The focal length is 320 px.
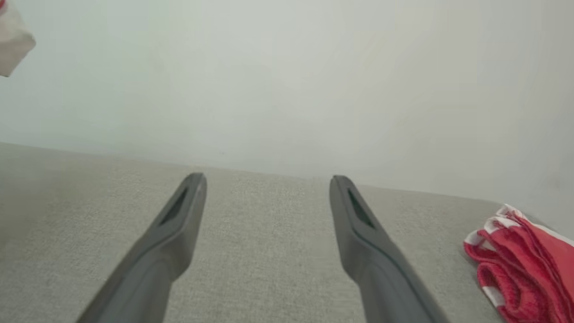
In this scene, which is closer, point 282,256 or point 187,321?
point 187,321

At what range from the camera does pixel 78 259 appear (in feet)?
0.815

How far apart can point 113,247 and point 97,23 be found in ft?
1.651

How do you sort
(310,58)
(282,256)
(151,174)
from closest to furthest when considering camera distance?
1. (282,256)
2. (151,174)
3. (310,58)

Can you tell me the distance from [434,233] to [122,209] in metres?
0.322

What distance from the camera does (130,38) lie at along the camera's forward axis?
1.891 feet

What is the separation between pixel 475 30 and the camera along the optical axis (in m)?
0.562

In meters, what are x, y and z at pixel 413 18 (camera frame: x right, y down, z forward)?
(0.226, -0.254, 0.555)

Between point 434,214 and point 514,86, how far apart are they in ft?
1.329

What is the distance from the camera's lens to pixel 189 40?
22.77 inches

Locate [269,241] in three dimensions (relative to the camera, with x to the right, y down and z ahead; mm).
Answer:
(-16, 73, 294)

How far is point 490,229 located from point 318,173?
1.404 feet

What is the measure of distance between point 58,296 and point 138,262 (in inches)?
8.11

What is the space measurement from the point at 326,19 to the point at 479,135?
39.2 centimetres

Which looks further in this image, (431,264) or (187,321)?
(431,264)

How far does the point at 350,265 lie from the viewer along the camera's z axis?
0.288 ft

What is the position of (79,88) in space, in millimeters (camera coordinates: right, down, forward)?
(-437, -152, 627)

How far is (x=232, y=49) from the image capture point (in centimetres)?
58.4

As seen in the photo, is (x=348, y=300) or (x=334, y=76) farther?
(x=334, y=76)

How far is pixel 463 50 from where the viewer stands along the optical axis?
1.898 feet

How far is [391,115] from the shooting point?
2.108ft

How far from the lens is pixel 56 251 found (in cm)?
25.2

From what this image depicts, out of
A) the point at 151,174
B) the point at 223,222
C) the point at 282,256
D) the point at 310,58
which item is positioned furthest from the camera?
the point at 310,58
